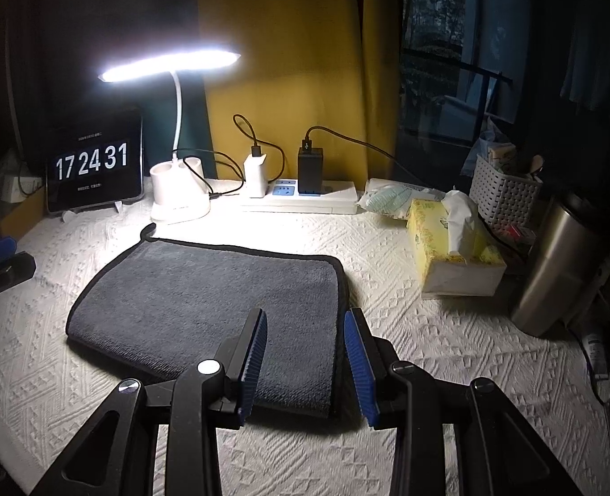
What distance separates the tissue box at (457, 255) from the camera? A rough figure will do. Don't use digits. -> twenty-four centimetres
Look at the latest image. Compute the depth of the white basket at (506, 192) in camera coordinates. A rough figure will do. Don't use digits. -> thirty-three centimetres
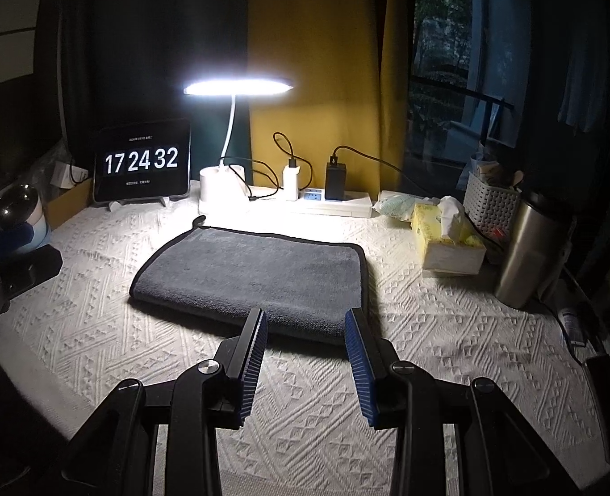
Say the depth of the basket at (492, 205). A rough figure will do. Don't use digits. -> forty-three centimetres
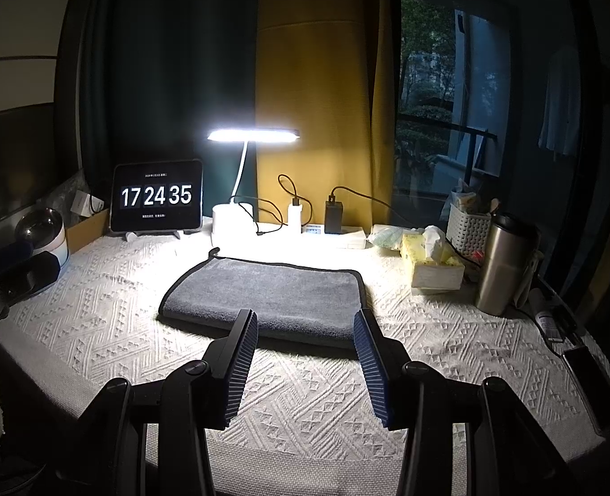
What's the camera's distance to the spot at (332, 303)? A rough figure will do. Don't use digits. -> forty-two centimetres
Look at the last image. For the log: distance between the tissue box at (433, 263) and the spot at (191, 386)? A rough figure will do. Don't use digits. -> forty-two centimetres
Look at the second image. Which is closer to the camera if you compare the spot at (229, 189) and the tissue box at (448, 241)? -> the tissue box at (448, 241)
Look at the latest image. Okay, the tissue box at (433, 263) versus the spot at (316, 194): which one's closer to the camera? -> the tissue box at (433, 263)
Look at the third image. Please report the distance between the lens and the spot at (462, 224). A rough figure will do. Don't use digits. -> fifty-three centimetres
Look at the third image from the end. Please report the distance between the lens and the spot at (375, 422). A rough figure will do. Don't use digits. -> seven centimetres
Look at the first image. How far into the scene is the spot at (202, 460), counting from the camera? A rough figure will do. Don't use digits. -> four centimetres
